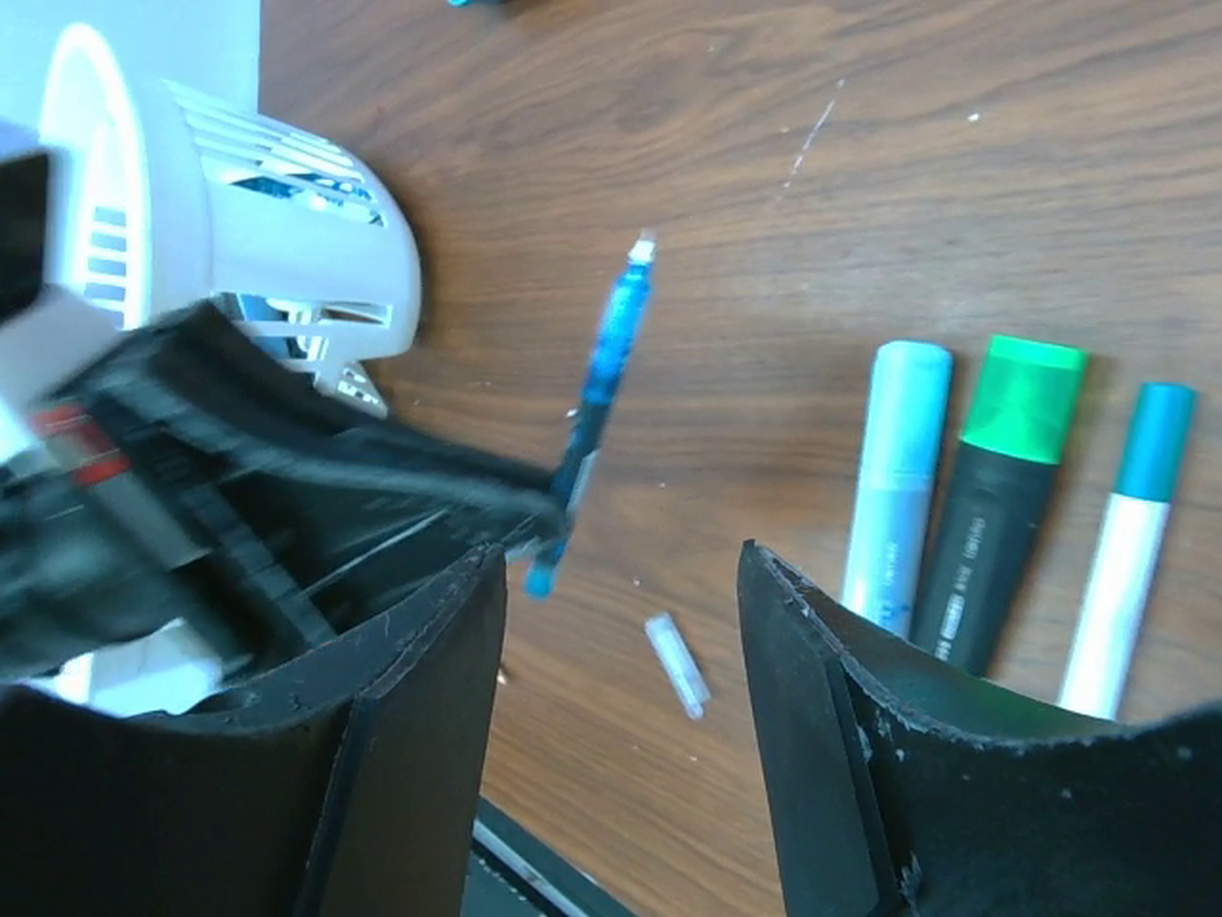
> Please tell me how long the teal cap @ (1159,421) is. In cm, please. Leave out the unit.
3.0
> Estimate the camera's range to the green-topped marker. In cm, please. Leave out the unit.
20.7
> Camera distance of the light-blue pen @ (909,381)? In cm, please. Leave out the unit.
22.8
